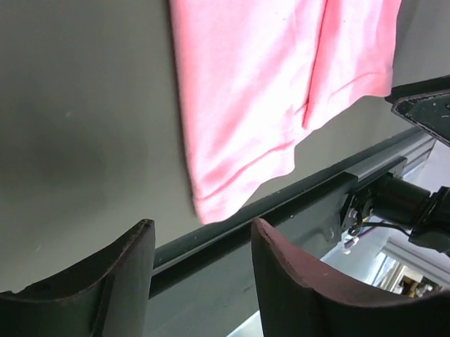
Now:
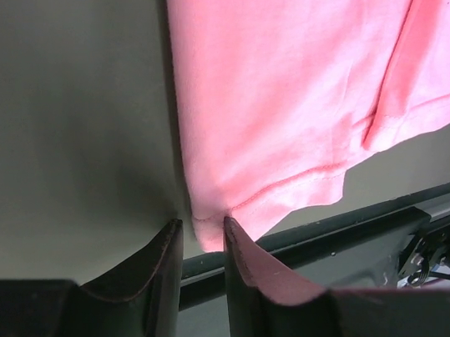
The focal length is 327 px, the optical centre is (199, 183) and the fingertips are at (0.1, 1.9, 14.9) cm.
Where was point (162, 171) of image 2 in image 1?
[173, 168]
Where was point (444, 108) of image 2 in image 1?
[353, 89]
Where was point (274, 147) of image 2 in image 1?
[245, 136]
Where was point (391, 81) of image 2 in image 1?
[315, 78]
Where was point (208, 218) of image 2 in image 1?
[205, 197]
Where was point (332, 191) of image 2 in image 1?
[287, 164]
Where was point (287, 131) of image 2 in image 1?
[252, 123]
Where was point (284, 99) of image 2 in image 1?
[249, 102]
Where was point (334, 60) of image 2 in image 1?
[279, 71]
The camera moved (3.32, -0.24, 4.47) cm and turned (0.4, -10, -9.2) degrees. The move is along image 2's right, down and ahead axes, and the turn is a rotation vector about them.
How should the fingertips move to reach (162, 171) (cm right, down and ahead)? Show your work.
Same point in image 1: (173, 168)
Lens distortion: small
With the camera's turn undone = (173, 168) rotated by (-0.4, 10, 9.2) degrees = (233, 171)
Disparity in x = 233 − 162 = 71 px
Pixels from centre = 233 − 199 = 34 px
Depth = (focal length × move right − pixels from centre × move ahead) ÷ disparity = (327 × 3.32 − 34 × 4.47) ÷ 71 = (1085.64 − 151.98) ÷ 71 = 933.66 ÷ 71 = 13.2 cm
Right of the camera = (x − centre x) × depth ÷ focal length = (162 − 199) × 13.2 ÷ 327 = -1.5 cm
Down from the camera = (y − centre y) × depth ÷ focal length = (171 − 183) × 13.2 ÷ 327 = -0.5 cm
Offset = (right, down, depth) − fingertips = (-1.5, -0.5, 13.2) − (0.1, 1.9, 14.9) = (-1.6, -2.4, -1.7) cm
Between the fingers? no
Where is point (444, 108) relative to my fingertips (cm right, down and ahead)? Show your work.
Same point in image 1: (353, 89)
Lens distortion: small
With the camera's turn undone = (353, 89) rotated by (-0.4, 10, 9.2) degrees = (444, 115)
Disparity in y = 115 − 108 = 7 px, too small to triangulate
Depth by eye ≈ 20.4 cm
Right of the camera ≈ 15.5 cm
Down from the camera ≈ -4.8 cm
Offset = (right, down, depth) − fingertips = (15.5, -4.8, 20.4) − (0.1, 1.9, 14.9) = (15.4, -6.7, 5.5) cm
Between the fingers? no
